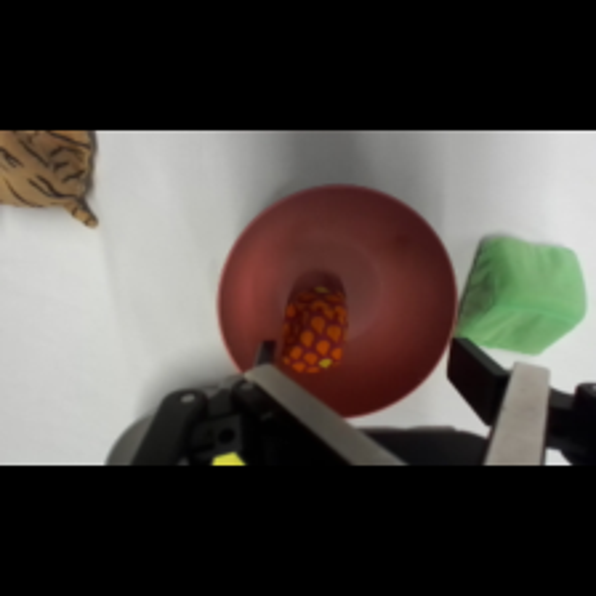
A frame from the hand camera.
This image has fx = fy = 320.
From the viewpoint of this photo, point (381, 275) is 27.9 cm away.
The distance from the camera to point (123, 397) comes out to 31.4 cm.
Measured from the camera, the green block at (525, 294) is 24.1 cm away.
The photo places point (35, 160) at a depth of 21.1 cm.
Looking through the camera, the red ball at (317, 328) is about 25.0 cm away.
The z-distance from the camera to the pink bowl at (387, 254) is 26.8 cm.
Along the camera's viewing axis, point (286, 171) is 26.9 cm out.
